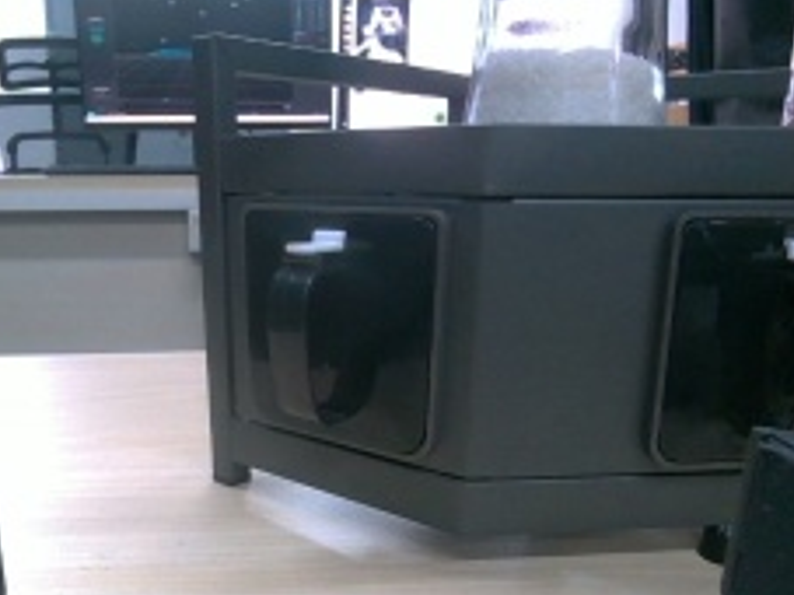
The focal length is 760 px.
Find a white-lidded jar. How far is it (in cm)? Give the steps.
Position in the image: (571, 43)
Edge pixels: (477, 56), (662, 56)
Size in pixels = 662 - 477 = 185 px
Physical size ~ 6.0 cm
Distance = focal length * physical size / size in pixels = 760 * 6.0 / 185 = 24.6 cm
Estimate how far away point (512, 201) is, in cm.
16.7
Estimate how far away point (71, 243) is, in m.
1.59
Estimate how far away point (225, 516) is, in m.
0.23
